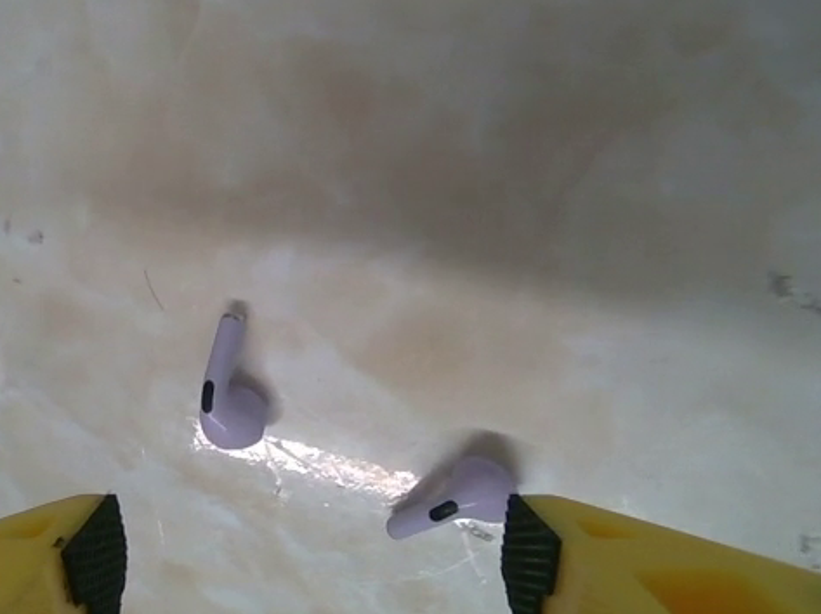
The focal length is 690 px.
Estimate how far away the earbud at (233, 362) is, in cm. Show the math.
True span: about 3.3 cm
Edge pixels: (233, 313), (233, 448)
Apparent span = 448 - 313 = 135 px
Distance = focal length * true span / apparent span = 690 * 3.3 / 135 = 16.9 cm
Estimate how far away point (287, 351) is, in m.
0.17
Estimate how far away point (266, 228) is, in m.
0.17
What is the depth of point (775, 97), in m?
0.13
